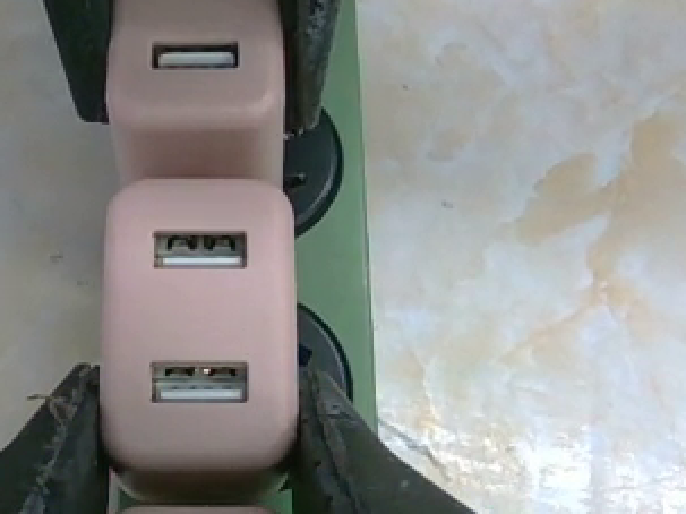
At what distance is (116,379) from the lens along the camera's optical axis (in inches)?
4.77

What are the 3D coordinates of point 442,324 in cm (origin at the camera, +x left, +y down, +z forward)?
(-2.2, 1.5, 22.6)

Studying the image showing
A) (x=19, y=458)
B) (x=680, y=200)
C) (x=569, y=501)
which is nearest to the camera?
(x=19, y=458)

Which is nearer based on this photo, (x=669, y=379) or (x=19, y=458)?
(x=19, y=458)

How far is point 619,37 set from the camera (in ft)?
0.876

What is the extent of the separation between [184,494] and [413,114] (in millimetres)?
148

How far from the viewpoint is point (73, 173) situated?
234mm

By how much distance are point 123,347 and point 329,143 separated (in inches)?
3.18

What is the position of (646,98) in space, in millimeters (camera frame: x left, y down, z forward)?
(-75, -40, 259)

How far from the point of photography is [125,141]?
136 mm

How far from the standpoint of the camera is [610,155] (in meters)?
0.251

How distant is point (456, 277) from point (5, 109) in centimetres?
11.9

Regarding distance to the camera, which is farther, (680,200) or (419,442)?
(680,200)

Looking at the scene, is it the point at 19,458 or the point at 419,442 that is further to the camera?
the point at 419,442

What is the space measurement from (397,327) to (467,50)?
8.0cm

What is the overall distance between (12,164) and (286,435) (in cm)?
14.2

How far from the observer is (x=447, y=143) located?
24.8 cm

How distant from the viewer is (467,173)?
0.245 metres

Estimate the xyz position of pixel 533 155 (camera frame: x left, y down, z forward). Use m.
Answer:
(-0.045, -0.025, 0.249)

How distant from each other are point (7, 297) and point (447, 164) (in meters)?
0.110

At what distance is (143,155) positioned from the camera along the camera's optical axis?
137mm

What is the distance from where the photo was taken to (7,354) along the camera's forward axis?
0.212 m

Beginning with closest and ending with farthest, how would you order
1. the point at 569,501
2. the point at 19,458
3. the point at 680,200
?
the point at 19,458 → the point at 569,501 → the point at 680,200
